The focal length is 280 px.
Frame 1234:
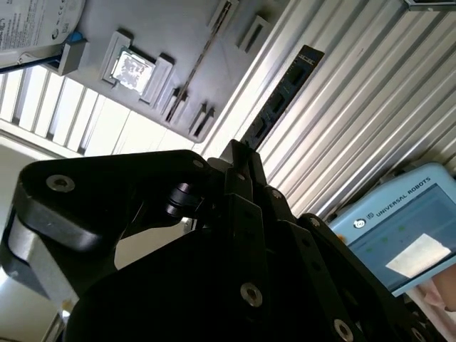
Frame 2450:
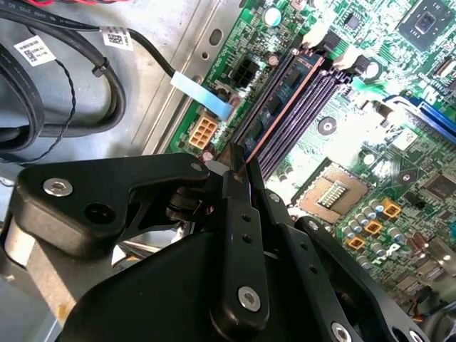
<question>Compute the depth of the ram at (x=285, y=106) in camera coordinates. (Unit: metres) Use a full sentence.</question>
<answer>From the lens, the ram at (x=285, y=106) is about 0.161 m away.</answer>
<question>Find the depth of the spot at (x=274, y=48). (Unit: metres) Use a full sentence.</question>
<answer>Measured from the camera, the spot at (x=274, y=48) is 0.153 m away.</answer>
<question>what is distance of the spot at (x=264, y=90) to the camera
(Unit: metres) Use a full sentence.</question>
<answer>The distance between the lens and the spot at (x=264, y=90) is 0.160 m.</answer>
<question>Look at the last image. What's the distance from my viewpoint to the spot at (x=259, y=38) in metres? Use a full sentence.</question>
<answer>Along the camera's viewing axis, the spot at (x=259, y=38) is 0.151 m out.</answer>
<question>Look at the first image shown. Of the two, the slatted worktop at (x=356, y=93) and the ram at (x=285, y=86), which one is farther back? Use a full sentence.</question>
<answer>Ranking the slatted worktop at (x=356, y=93) and the ram at (x=285, y=86) by depth, the farther comes out as the slatted worktop.</answer>
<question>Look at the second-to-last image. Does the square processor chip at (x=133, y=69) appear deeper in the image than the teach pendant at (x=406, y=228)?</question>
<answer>No</answer>
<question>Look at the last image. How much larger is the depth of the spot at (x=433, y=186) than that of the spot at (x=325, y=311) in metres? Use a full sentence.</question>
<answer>With the spot at (x=325, y=311) set to zero depth, the spot at (x=433, y=186) sits at 0.135 m.</answer>
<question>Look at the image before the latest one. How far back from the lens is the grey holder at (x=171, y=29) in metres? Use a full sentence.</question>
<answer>The camera sees the grey holder at (x=171, y=29) at a depth of 0.288 m.</answer>
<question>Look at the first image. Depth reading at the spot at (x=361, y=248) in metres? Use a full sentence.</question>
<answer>The distance between the camera and the spot at (x=361, y=248) comes out to 0.417 m.</answer>
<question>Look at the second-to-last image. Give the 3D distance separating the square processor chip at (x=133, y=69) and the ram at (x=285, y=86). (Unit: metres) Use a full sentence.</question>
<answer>The vector from the square processor chip at (x=133, y=69) to the ram at (x=285, y=86) has a length of 0.210 m.</answer>
